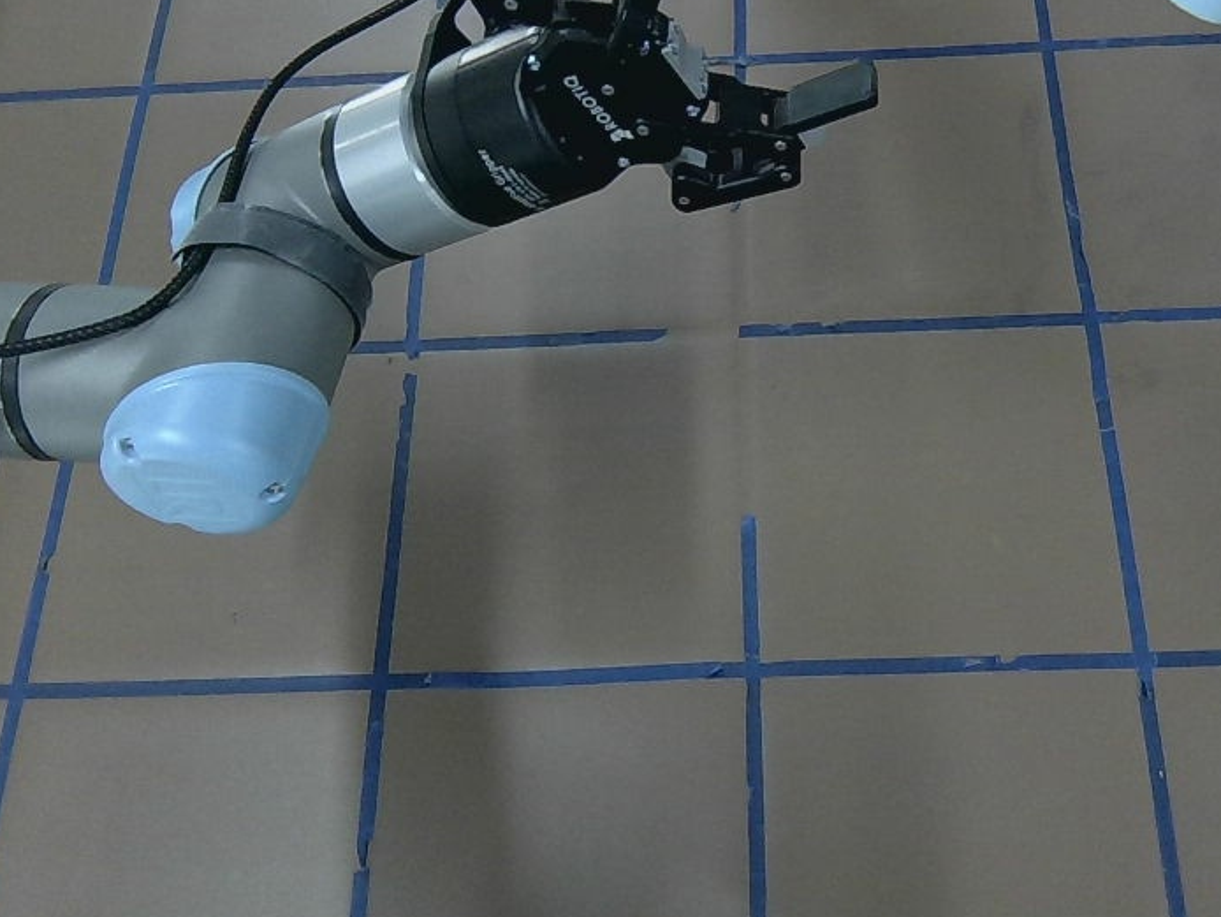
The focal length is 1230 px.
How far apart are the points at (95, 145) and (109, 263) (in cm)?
11.6
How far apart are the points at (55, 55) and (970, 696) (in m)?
0.891
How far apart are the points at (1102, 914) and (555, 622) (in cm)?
37.3
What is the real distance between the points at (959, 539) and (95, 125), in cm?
75.1
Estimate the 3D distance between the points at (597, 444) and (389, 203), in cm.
36.8
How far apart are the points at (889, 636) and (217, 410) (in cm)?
47.1
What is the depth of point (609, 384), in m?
0.873
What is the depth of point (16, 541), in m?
0.848
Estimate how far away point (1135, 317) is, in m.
0.871
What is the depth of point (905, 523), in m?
0.823
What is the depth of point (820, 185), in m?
0.936
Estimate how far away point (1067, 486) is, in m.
0.825
